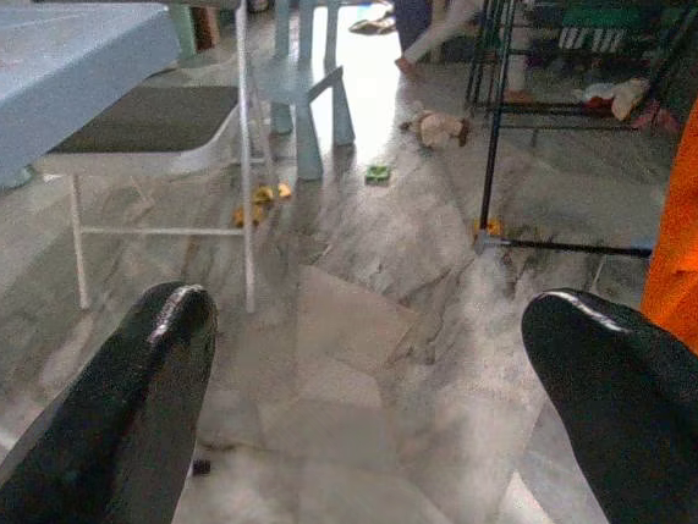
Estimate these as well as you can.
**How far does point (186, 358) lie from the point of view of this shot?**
about 3.3 inches

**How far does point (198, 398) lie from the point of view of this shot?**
about 3.7 inches

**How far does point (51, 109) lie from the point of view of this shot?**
about 13.5 inches

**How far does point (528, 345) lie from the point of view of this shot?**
about 4.1 inches

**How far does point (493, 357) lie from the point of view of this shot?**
about 40.3 inches

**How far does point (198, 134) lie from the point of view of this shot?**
about 37.5 inches

